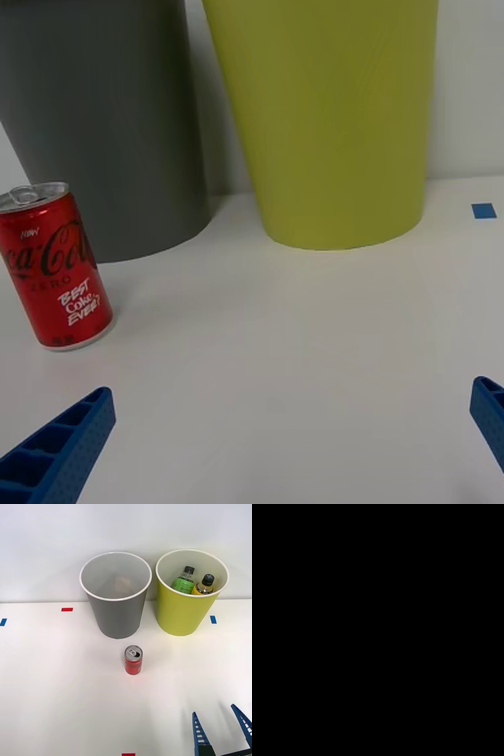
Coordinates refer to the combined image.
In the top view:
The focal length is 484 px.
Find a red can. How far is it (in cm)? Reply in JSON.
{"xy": [55, 268], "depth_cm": 30.1}
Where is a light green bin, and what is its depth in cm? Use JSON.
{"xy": [333, 85], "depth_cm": 34.7}
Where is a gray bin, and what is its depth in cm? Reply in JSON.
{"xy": [111, 109], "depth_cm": 39.2}
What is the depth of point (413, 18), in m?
0.343
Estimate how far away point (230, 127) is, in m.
0.560
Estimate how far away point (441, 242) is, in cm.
40.2
